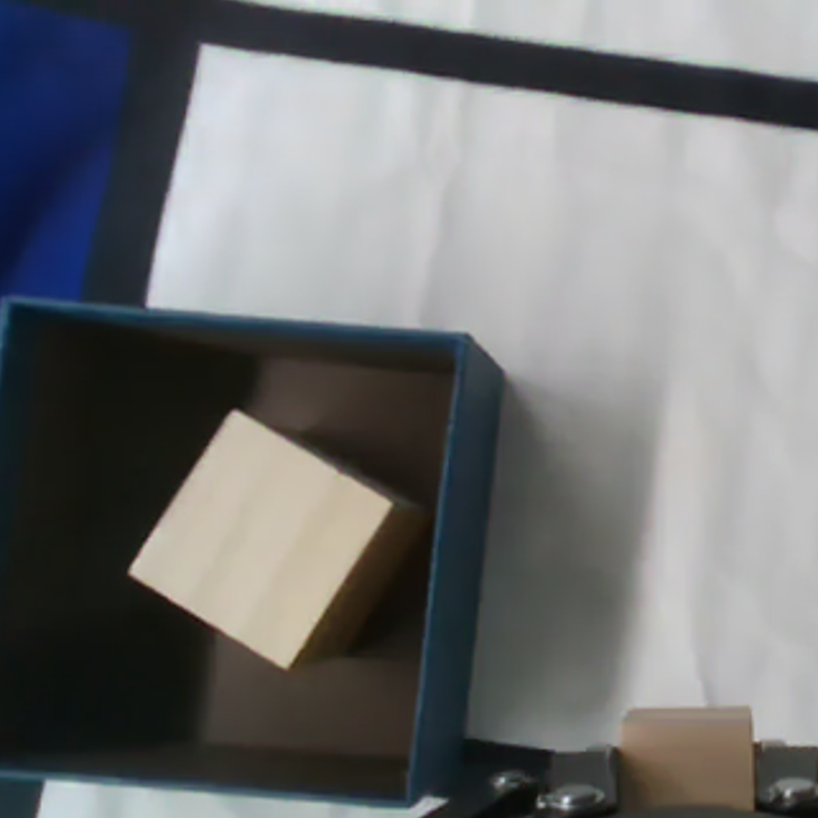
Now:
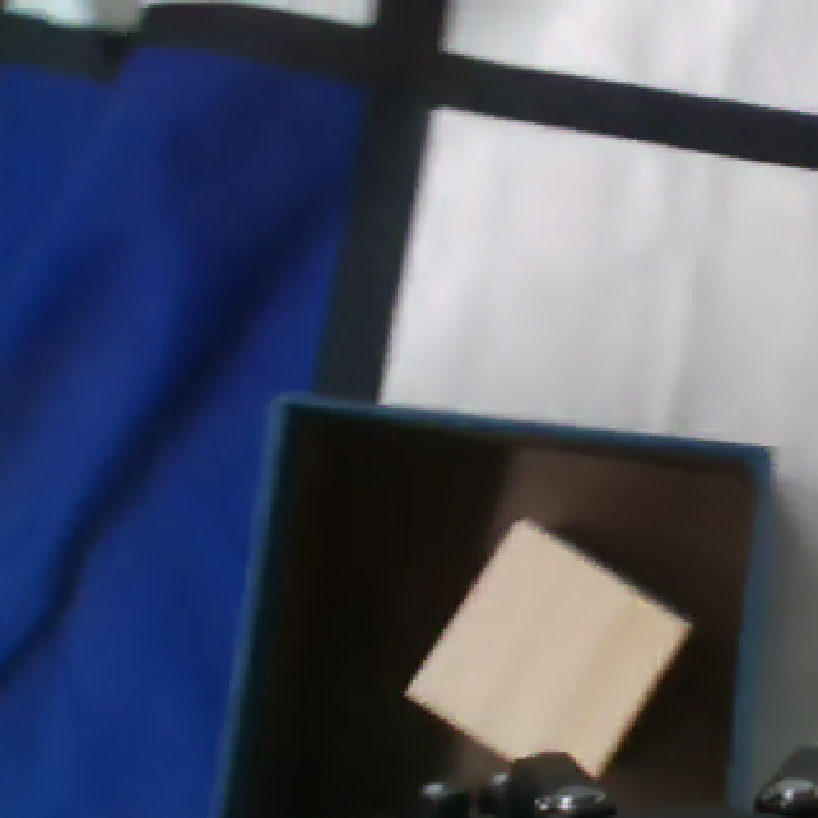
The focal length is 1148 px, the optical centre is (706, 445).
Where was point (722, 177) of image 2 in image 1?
[471, 103]
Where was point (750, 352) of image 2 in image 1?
[495, 263]
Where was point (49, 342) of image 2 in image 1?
out of view
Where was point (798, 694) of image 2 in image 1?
[537, 576]
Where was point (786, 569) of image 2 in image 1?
[527, 462]
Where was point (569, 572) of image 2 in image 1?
[284, 448]
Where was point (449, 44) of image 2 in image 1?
out of view
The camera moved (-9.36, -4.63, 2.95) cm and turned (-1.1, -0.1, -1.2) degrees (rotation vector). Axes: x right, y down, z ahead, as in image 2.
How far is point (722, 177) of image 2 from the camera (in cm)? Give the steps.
In image 1: (471, 103)
Lens distortion: small
Corrected for the turn = (471, 103) rotated by (1.1, 0.1, 1.2) degrees = (479, 74)
Disparity in x = 479 - 722 = -243 px
Pixels from centre = 479 - 706 = -227 px
Depth = (focal length * move right - pixels from centre * move ahead) / disparity = (1148 * (-9.36) - (-227) * 2.95) / (-243) = (-10745.28 - (-669.65)) / (-243) = -10075.63 / (-243) = 41.5 cm
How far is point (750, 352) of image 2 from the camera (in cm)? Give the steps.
In image 1: (495, 263)
Lens distortion: small
Corrected for the turn = (495, 263) rotated by (1.1, 0.1, 1.2) degrees = (500, 236)
Disparity in x = 500 - 750 = -250 px
Pixels from centre = 500 - 706 = -206 px
Depth = (focal length * move right - pixels from centre * move ahead) / disparity = (1148 * (-9.36) - (-206) * 2.95) / (-250) = (-10745.28 - (-607.7)) / (-250) = -10137.58 / (-250) = 40.6 cm
